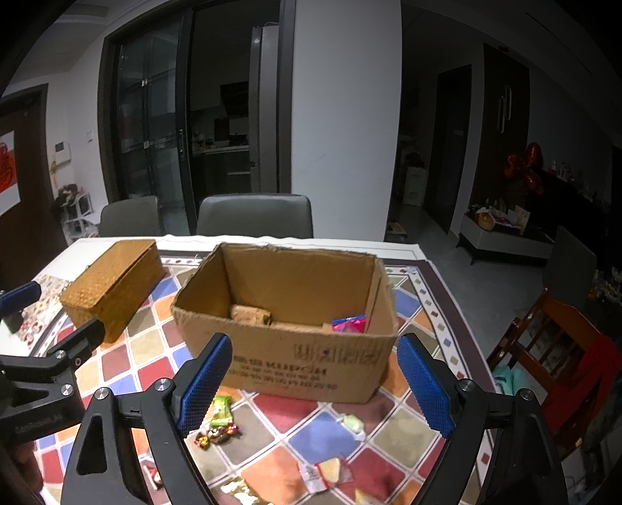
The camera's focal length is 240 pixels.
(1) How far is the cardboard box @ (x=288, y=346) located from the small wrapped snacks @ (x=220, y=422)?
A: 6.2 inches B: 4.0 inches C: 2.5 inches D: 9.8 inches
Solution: A
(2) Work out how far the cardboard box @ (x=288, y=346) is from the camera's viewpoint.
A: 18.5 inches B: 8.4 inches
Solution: B
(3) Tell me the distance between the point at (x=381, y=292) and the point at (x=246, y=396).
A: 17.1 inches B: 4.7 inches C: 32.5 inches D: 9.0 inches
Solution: D
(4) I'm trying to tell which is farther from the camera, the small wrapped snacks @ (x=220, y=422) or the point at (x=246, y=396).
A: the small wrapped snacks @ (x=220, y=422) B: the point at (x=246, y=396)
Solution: B
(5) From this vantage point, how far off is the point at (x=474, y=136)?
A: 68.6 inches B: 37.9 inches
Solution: A
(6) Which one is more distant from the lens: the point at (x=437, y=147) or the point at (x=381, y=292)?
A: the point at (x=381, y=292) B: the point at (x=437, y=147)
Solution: B
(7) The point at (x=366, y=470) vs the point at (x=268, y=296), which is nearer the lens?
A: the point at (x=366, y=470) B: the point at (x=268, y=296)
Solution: A
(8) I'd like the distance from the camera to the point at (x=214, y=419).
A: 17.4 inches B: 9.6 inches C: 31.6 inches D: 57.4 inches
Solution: B
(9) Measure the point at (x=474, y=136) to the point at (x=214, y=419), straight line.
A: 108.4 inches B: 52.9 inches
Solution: A
